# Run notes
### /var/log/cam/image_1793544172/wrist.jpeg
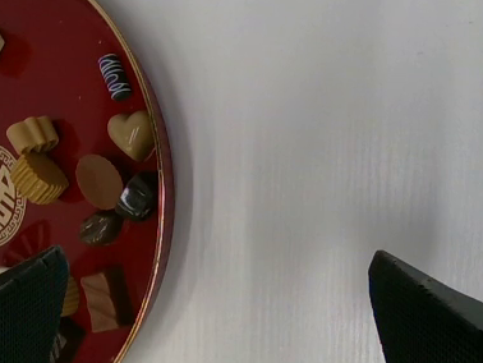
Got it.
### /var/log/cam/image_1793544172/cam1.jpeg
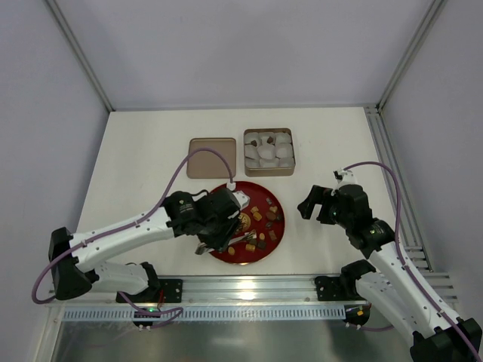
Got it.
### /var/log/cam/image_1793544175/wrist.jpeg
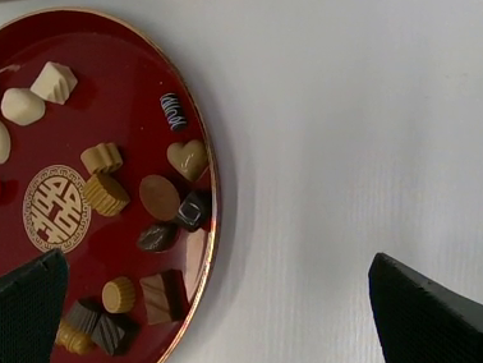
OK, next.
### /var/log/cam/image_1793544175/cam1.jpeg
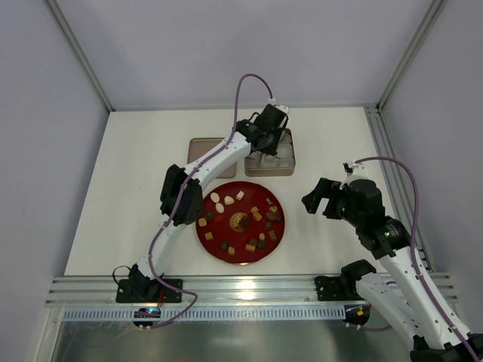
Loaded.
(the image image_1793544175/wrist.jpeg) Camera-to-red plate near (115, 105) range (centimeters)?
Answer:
It's 37.1 centimeters away.
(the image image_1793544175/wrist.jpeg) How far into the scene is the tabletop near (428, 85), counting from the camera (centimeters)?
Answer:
29.1 centimeters or so.
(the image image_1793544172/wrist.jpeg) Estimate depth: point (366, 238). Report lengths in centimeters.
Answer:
It's about 24.1 centimeters away.
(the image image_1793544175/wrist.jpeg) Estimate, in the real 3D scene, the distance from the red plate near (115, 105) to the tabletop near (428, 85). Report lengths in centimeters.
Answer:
Around 21.6 centimeters.
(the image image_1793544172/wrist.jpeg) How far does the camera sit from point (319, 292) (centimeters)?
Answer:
It's 24.8 centimeters away.
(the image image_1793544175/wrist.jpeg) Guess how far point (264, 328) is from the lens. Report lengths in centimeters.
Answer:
Close to 31.6 centimeters.
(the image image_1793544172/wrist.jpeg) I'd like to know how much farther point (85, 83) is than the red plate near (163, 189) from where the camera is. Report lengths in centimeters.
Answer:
That's about 4.7 centimeters.
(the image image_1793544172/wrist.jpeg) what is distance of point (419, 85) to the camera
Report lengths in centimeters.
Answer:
23.3 centimeters, roughly.
